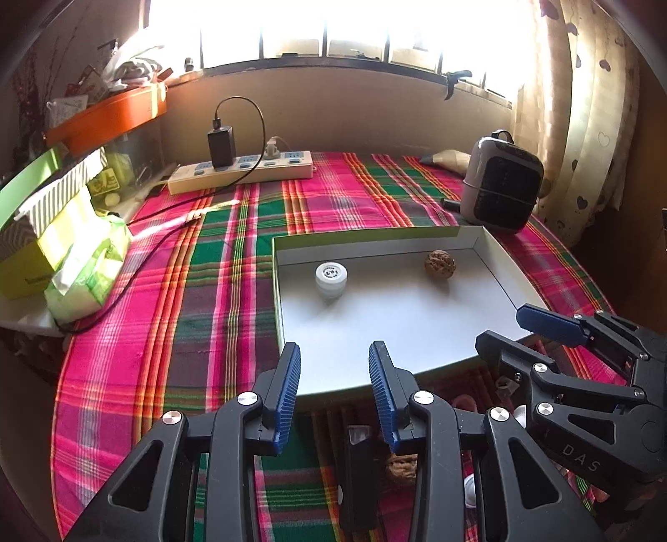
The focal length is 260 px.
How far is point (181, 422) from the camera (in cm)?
6.1
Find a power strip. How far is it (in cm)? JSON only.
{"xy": [244, 165], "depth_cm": 36.6}
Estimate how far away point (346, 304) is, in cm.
21.9
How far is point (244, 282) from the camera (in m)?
0.231
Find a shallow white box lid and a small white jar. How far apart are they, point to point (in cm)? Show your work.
Shallow white box lid: pixel (396, 325), depth ≈ 20.6 cm
Small white jar: pixel (331, 278), depth ≈ 21.3 cm
Difference in the image plane ≈ 6.7 cm
Depth difference = 21.3 − 20.6 = 0.7 cm
Distance = √(difference in the image plane² + depth difference²) = √(6.7² + 0.7²) = 6.7 cm
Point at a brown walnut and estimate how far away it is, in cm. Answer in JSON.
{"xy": [439, 265], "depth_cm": 22.9}
